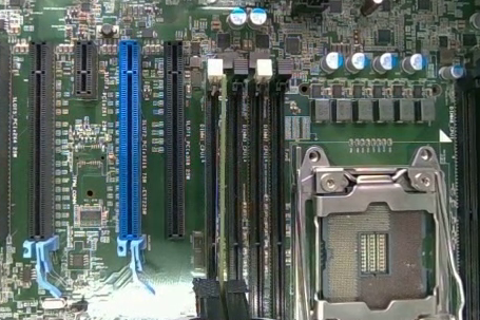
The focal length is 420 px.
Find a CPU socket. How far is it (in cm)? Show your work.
Pixel: (373, 255)
Edge pixels: (293, 251), (452, 252)
Apparent size = √((452 − 293)² + (252 − 251)²) = 159 px
True size ≈ 7.9 cm
Depth = focal length × true size / apparent size = 420 × 7.9 / 159 = 20.9 cm
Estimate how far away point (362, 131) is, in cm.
20.2
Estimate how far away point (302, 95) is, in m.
0.201
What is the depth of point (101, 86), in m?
0.197
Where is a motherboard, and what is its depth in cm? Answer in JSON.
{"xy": [130, 137], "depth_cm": 19.3}
